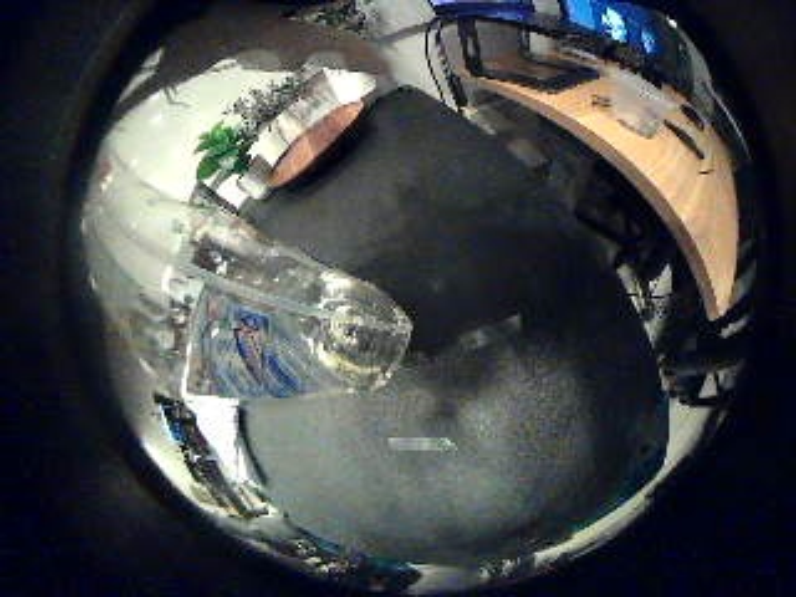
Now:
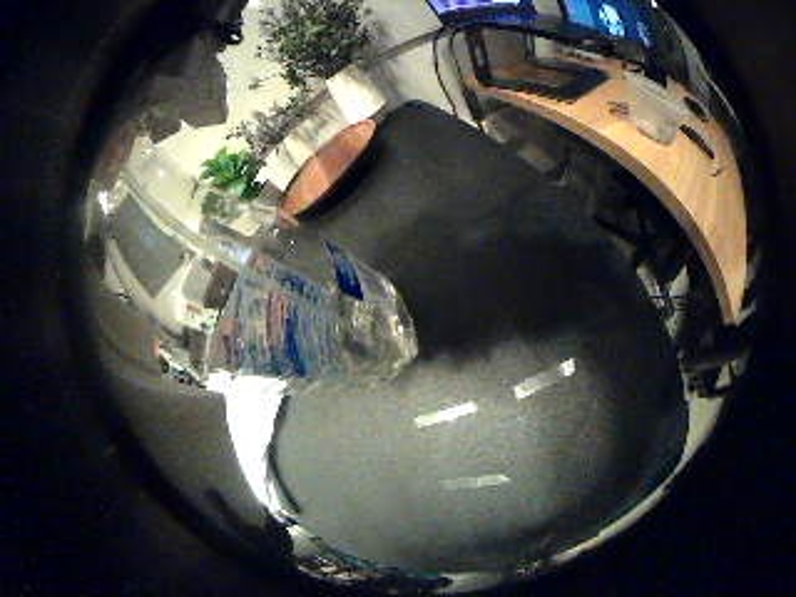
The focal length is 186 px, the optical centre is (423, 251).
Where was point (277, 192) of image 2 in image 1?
[266, 167]
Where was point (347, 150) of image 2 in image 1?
[333, 127]
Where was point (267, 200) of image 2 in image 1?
[256, 175]
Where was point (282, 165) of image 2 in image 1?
[273, 141]
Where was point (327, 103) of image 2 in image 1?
[321, 84]
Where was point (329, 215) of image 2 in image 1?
[312, 187]
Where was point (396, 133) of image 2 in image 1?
[383, 113]
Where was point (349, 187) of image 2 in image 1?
[332, 162]
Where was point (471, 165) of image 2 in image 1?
[443, 142]
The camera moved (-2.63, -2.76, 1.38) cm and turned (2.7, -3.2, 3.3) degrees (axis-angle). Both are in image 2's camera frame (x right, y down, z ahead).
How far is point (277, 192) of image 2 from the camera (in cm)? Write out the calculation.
Match in image 1: (266, 167)
Lens distortion: too large to triangulate
Depth by eye ≈ 35.3 cm
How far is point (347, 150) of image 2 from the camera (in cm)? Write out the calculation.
Match in image 1: (333, 127)
Lens distortion: too large to triangulate
Depth by eye ≈ 32.4 cm
